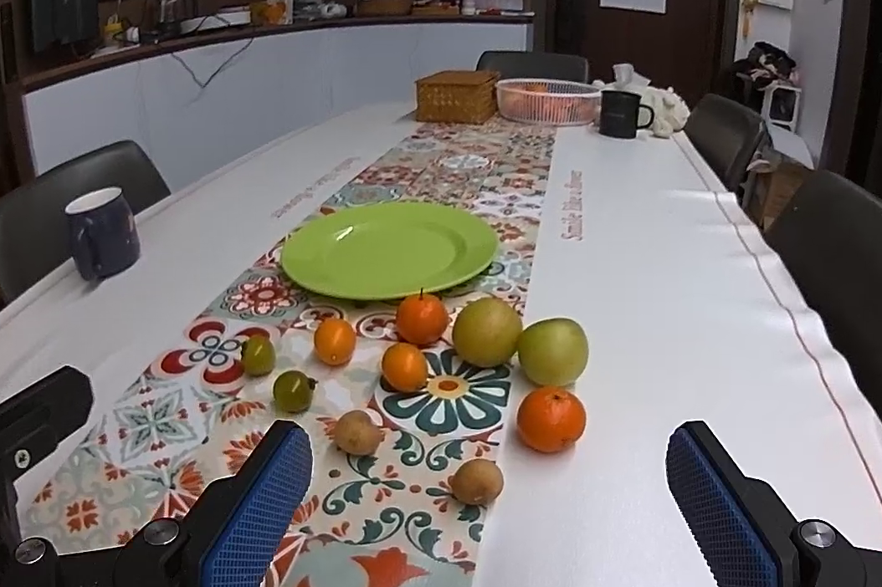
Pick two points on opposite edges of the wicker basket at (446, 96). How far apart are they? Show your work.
Real size ~ 17.8 cm
Edge pixels: (416, 95), (494, 97)
Apparent size = sqrt((494 - 416)**2 + (97 - 95)**2) = 78 px
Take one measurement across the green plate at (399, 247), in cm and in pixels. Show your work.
Real size ~ 22.0 cm
Edge pixels: (282, 268), (495, 233)
Apparent size = sqrt((495 - 282)**2 + (268 - 233)**2) = 216 px
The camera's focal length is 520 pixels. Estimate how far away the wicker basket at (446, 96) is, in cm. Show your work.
Distance from the camera = focal length * real size / apparent size = 520 * 17.8 / 78 = 118.7 cm
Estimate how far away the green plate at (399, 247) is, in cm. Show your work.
Distance from the camera = focal length * real size / apparent size = 520 * 22.0 / 216 = 53.0 cm
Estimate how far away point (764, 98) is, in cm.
191.6
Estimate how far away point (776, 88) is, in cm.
187.8
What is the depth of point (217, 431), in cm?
30.4
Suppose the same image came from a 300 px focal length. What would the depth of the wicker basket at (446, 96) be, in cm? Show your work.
Distance from the camera = focal length * real size / apparent size = 300 * 17.8 / 78 = 68.5 cm
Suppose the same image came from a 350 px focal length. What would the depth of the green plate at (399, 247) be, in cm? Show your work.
Distance from the camera = focal length * real size / apparent size = 350 * 22.0 / 216 = 35.6 cm
